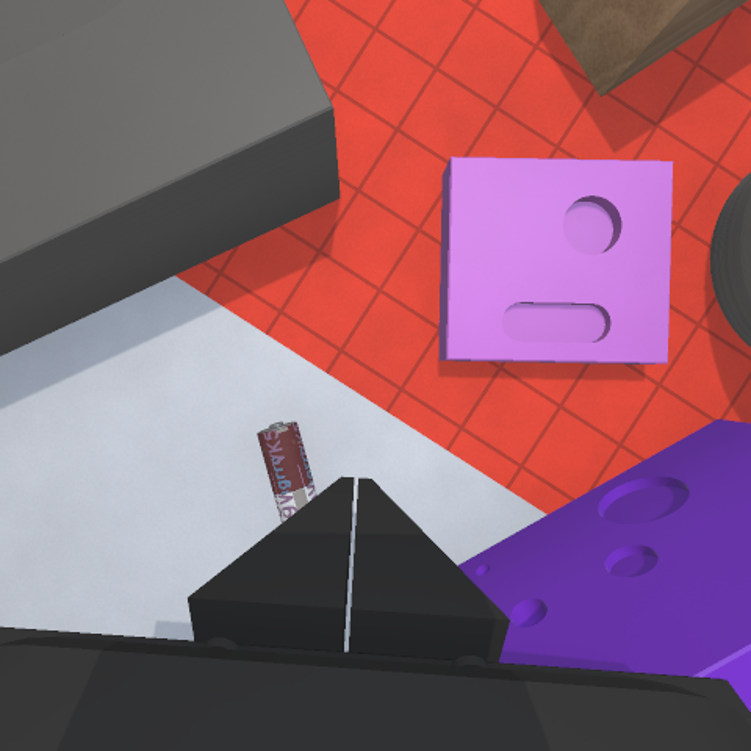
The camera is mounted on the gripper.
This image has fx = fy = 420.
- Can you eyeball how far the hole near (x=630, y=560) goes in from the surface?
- 3 millimetres
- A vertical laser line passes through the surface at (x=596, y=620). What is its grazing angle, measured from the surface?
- 0 degrees
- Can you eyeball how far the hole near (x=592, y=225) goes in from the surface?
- 5 millimetres
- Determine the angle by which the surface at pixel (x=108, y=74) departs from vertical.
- 90 degrees
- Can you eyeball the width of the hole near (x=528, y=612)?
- 10 millimetres
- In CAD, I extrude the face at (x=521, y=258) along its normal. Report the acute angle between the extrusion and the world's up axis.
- 0 degrees
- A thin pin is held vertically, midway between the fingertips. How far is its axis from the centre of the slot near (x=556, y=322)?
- 84 millimetres
